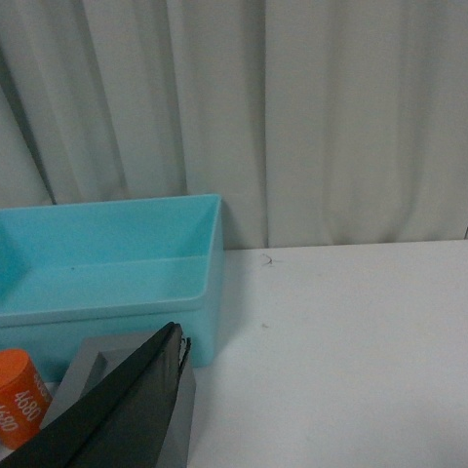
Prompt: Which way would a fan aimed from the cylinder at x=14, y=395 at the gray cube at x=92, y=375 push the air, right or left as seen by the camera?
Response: Right.

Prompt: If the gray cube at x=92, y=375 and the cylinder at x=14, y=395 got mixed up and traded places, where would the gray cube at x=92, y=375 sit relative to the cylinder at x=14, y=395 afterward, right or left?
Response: Left.

